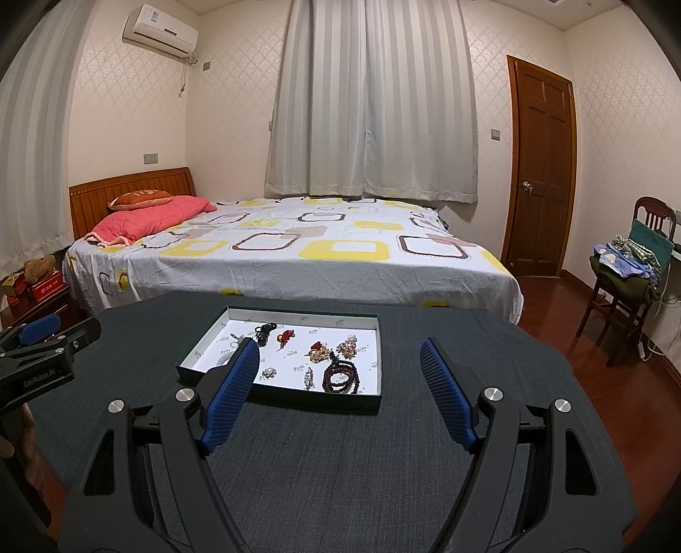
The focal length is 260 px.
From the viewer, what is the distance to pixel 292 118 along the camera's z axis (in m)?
1.76

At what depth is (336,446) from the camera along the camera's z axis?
27.8 centimetres

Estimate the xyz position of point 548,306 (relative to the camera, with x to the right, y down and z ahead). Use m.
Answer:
(1.576, 0.246, 1.515)

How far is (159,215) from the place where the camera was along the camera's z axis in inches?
48.96

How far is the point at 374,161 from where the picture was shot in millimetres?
1833

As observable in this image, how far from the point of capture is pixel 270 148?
189.5 cm

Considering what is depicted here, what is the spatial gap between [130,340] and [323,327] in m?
0.46

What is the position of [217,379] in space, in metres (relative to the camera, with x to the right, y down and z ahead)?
(-0.044, 0.038, 0.082)

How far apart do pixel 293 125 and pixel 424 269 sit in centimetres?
171.3

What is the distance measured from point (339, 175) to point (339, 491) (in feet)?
6.39

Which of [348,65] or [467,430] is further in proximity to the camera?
[348,65]

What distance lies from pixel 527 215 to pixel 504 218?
0.24 meters

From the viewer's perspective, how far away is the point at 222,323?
51.4 centimetres

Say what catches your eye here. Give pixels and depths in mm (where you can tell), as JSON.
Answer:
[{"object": "door", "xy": [541, 169], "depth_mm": 1639}, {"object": "dark red bead bracelet", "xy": [340, 376]}]

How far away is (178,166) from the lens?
1937 millimetres

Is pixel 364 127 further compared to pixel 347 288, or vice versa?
pixel 364 127

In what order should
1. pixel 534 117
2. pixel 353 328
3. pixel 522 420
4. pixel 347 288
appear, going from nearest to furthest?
pixel 522 420 → pixel 353 328 → pixel 347 288 → pixel 534 117

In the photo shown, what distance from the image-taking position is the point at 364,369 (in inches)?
16.17
